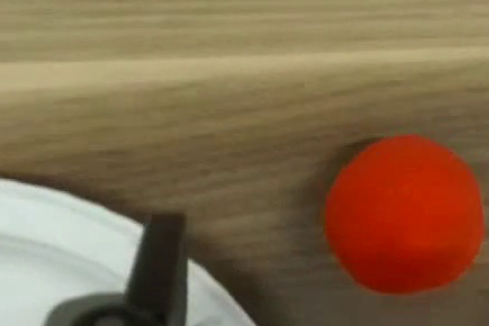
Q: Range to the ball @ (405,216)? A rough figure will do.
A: 21 cm.
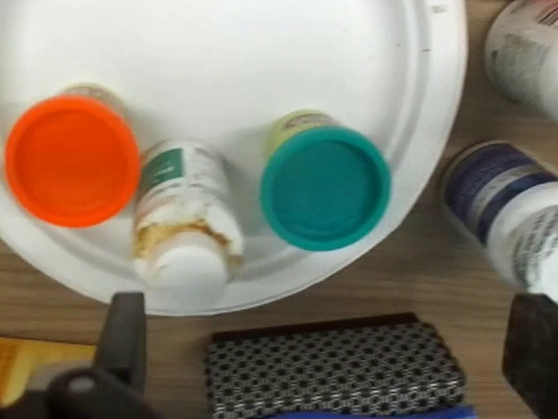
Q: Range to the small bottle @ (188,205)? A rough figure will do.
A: 24 cm.
